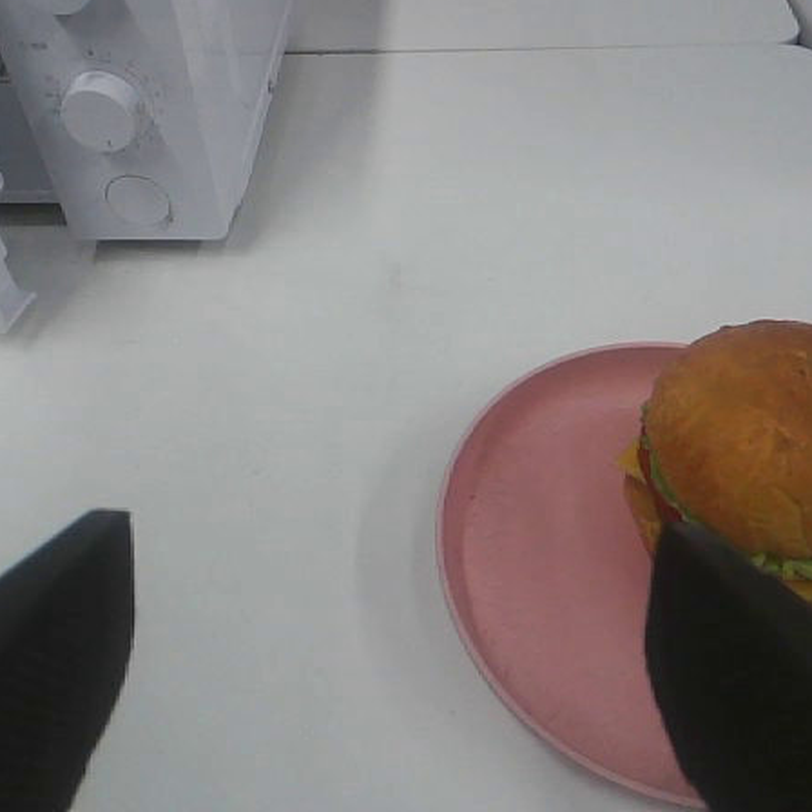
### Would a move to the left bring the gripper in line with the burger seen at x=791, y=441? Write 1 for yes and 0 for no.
0

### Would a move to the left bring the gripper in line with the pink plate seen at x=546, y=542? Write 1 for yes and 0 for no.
0

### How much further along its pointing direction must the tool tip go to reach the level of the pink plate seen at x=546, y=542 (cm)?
Roughly 23 centimetres ahead of the tips.

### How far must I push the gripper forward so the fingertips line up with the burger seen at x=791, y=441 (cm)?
17 centimetres from the fingertips.

